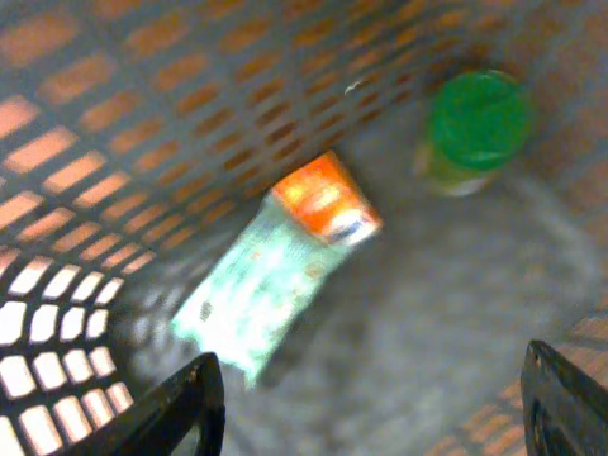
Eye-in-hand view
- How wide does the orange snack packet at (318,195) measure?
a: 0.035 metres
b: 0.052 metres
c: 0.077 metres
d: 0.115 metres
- b
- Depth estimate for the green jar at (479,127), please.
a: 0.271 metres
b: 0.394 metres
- a
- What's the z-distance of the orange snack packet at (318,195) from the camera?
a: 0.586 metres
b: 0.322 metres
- b
